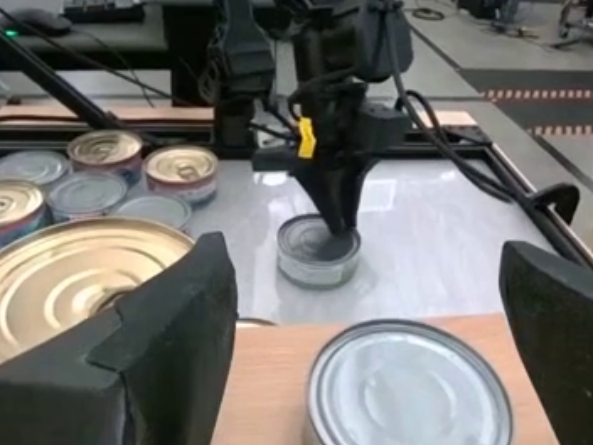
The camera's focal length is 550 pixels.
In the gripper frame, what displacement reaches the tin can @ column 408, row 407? 2.2 centimetres right, 10.4 centimetres down, 6.9 centimetres forward.
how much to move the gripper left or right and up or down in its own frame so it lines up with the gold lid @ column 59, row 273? 10.9 centimetres left, 5.3 centimetres down.
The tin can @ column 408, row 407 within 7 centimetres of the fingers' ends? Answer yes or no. No.
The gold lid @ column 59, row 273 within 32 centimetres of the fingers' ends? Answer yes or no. Yes.
